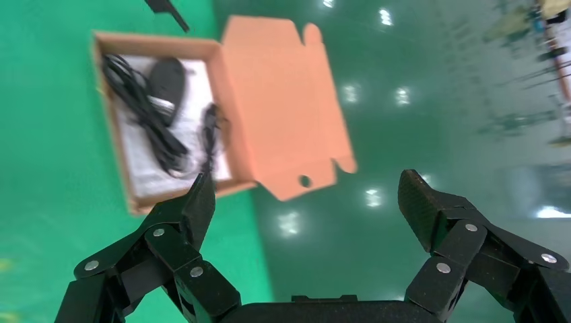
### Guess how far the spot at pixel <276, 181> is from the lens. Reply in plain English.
50.2 centimetres, roughly.

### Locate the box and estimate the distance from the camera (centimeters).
<112, 100>, 40.8 centimetres

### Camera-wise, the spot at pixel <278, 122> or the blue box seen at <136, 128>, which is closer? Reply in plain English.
I can't find the blue box in this picture.

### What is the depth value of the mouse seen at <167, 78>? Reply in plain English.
Its depth is about 46.5 centimetres.

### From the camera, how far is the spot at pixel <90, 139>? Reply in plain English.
39.0 centimetres or so.

